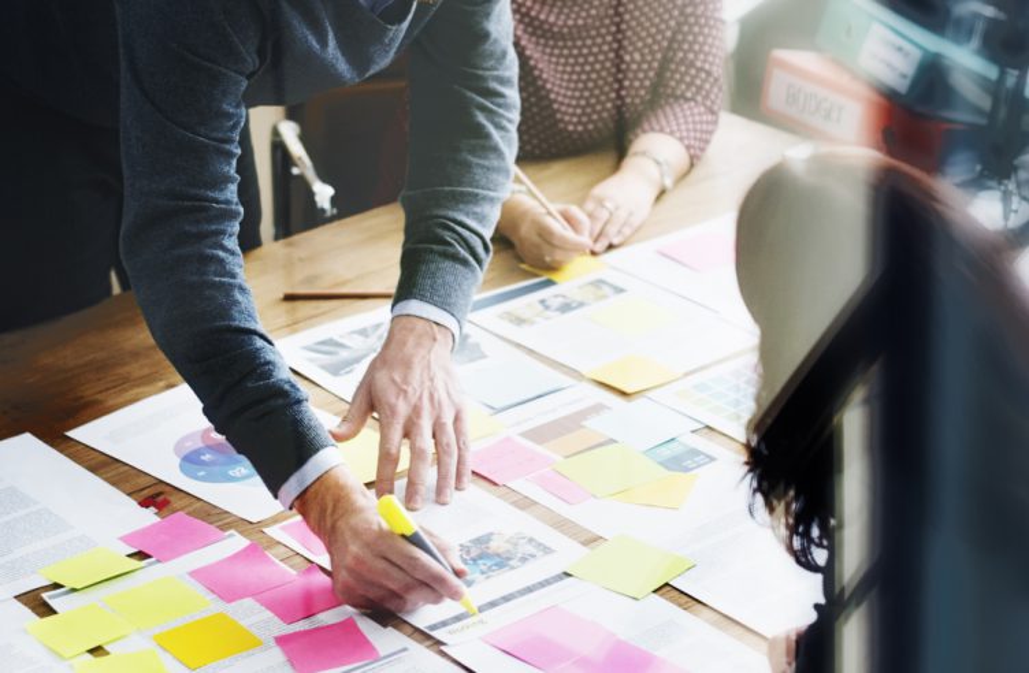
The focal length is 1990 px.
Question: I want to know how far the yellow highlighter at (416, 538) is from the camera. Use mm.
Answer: roughly 1556 millimeters

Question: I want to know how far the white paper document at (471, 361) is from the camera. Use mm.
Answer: roughly 1937 millimeters

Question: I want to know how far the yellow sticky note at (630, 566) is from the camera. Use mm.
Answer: roughly 1618 millimeters

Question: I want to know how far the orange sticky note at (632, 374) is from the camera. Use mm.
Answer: roughly 1910 millimeters

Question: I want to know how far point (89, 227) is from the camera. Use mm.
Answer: roughly 2143 millimeters

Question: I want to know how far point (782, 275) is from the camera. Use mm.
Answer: roughly 1237 millimeters

